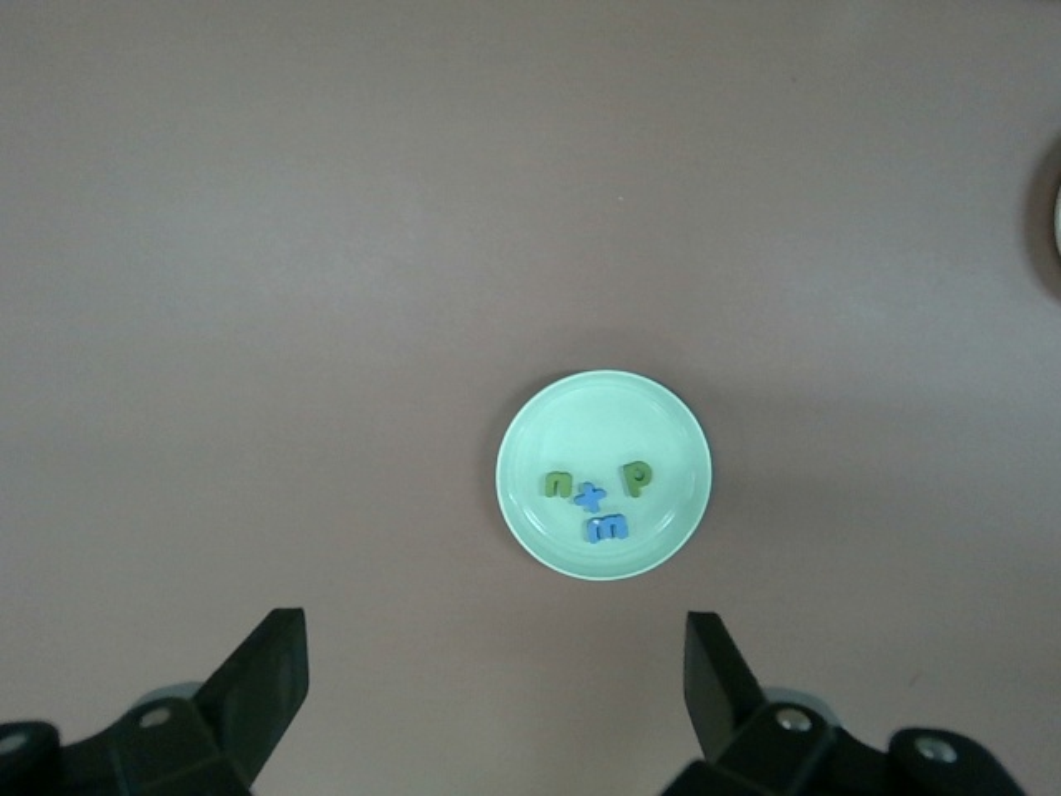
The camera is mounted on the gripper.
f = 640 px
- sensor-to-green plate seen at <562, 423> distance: 24.1 in
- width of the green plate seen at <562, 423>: 7.9 in
